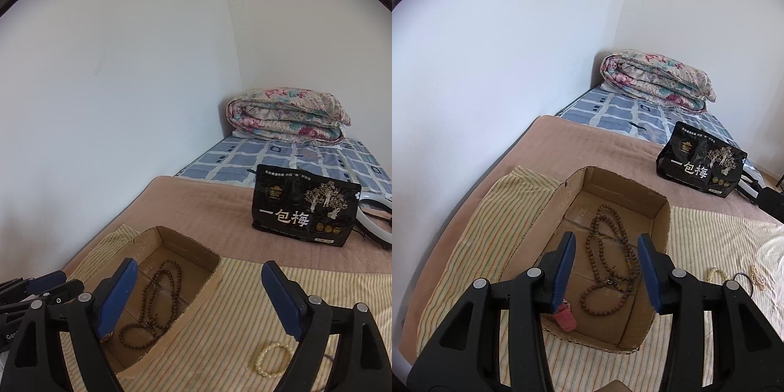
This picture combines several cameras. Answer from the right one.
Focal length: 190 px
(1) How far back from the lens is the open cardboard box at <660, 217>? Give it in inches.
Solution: Around 12.1 in.
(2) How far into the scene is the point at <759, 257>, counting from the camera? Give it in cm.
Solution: Around 29.0 cm.
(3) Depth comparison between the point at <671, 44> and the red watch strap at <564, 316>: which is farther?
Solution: The point at <671, 44>.
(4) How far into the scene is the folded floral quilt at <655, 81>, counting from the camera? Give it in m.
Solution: Around 0.906 m.
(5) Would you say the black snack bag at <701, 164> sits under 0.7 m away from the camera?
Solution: Yes.
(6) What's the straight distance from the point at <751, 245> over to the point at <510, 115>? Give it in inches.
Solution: Around 27.3 in.
